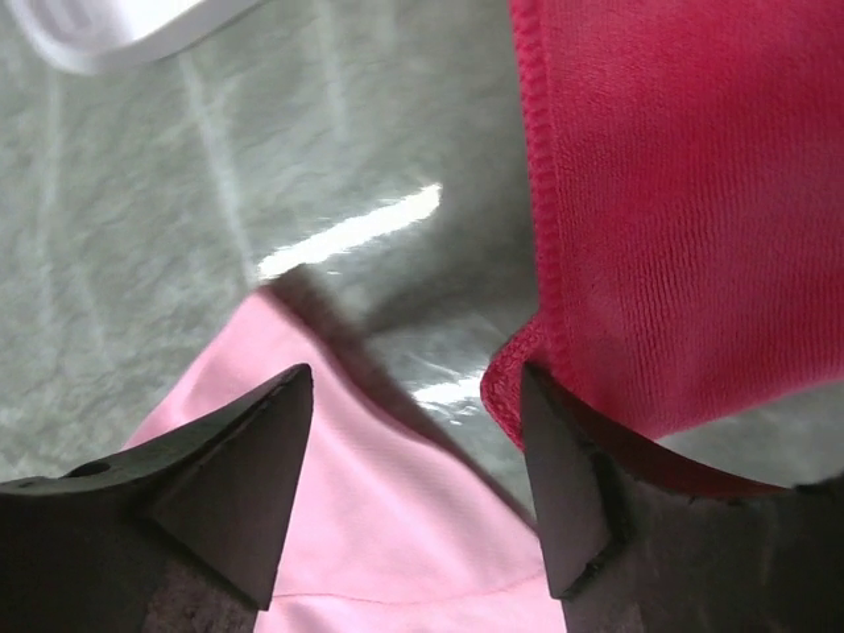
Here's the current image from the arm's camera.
Please report the distance between the fingertips and the pink cloth at (402, 543). Tell me briefly.
The pink cloth at (402, 543) is 3 in away.

